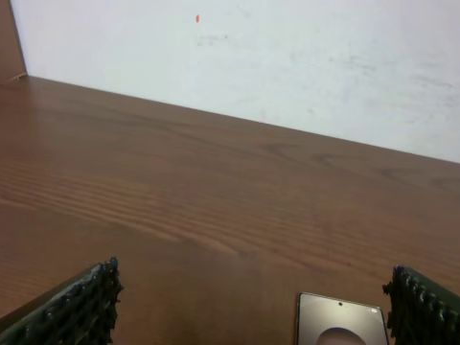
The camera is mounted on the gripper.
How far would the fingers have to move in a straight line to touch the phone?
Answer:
20.3 cm in a straight line.
